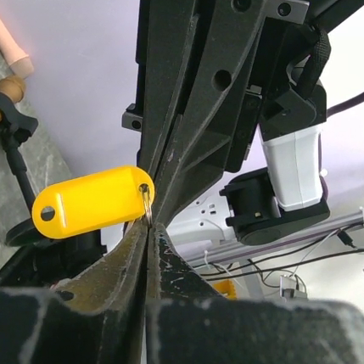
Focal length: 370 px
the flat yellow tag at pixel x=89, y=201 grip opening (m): 0.021
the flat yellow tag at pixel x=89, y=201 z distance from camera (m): 0.142
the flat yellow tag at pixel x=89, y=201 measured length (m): 0.049
